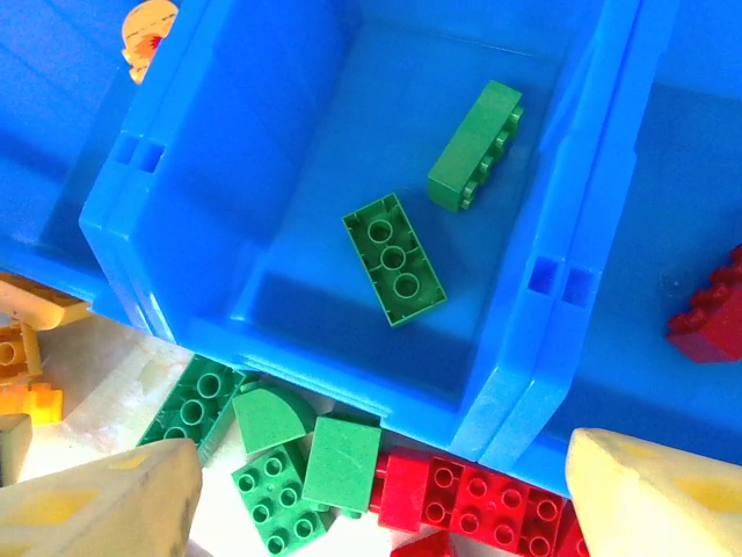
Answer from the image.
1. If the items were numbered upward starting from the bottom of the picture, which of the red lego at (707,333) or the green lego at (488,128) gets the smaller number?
the red lego
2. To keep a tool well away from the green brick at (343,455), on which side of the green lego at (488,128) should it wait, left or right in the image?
right
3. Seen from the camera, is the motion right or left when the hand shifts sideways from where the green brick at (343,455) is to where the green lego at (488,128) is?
right
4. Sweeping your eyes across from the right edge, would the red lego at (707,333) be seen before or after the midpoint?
before
